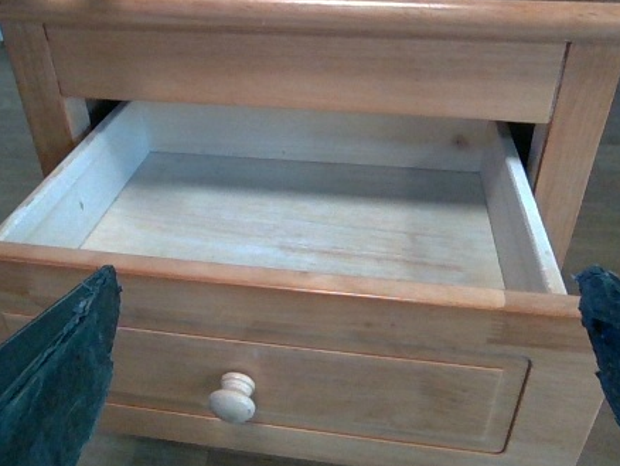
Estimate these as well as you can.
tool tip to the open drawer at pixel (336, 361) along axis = 4.8 in
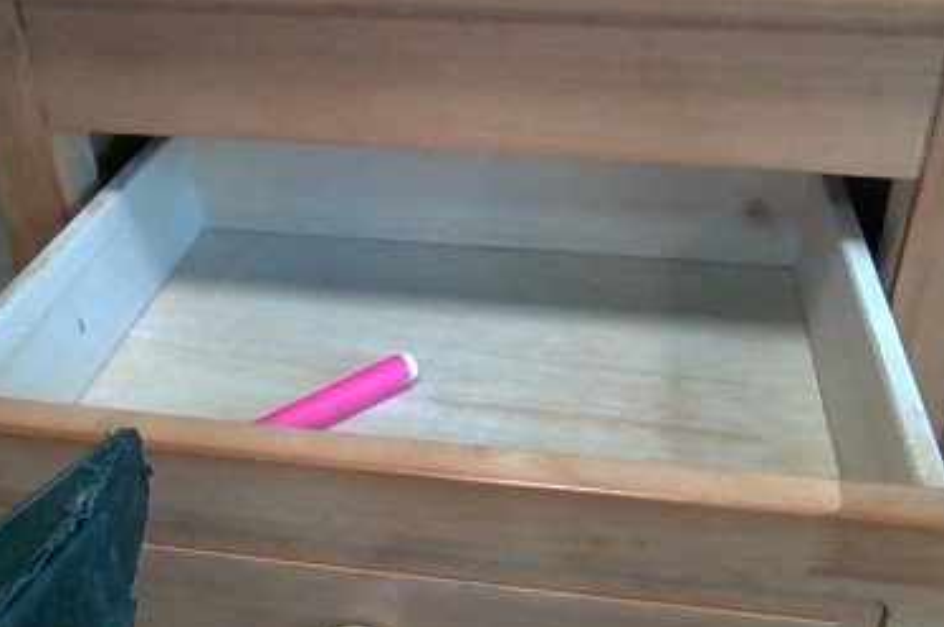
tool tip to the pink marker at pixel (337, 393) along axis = 10.8 in
